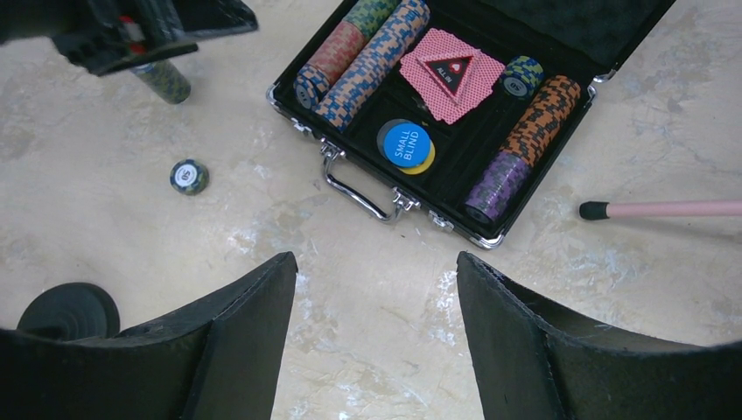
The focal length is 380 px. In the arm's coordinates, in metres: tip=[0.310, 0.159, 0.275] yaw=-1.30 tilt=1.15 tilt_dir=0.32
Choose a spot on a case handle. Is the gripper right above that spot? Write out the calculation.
Case handle: at (331, 152)
Spot straight below the gripper: (399, 321)
Gap right in the picture ≈ -0.068 m
Gap up in the picture ≈ 0.170 m
Picture right, in the arm's axes = (cos(yaw), sin(yaw)) = (cos(-1.30), sin(-1.30)) = (0.267, -0.964)
Picture up, in the arm's axes = (-sin(yaw), cos(yaw)) = (0.964, 0.267)
Move = gap right × picture right + gap up × picture up = -0.068 × (0.267, -0.964) + 0.170 × (0.964, 0.267) = (0.146, 0.111) m
New position = tip + move = (0.310, 0.159) + (0.146, 0.111) = (0.456, 0.270) m
Distance to move = √(0.146² + 0.111²) = 0.183 m
Lined up (within 0.02 m)? 0.183 ≥ 0.02, so no
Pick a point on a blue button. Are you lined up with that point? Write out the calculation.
Blue button: at (408, 139)
Spot straight below the gripper: (399, 321)
Gap right in the picture ≈ 0.014 m
Gap up in the picture ≈ 0.186 m
Picture right, in the arm's axes = (cos(yaw), sin(yaw)) = (cos(-1.30), sin(-1.30)) = (0.267, -0.964)
Picture up, in the arm's axes = (-sin(yaw), cos(yaw)) = (0.964, 0.267)
Move = gap right × picture right + gap up × picture up = 0.014 × (0.267, -0.964) + 0.186 × (0.964, 0.267) = (0.183, 0.036) m
New position = tip + move = (0.310, 0.159) + (0.183, 0.036) = (0.493, 0.195) m
Distance to move = √(0.183² + 0.036²) = 0.187 m
Lined up (within 0.02 m)? 0.187 ≥ 0.02, so no
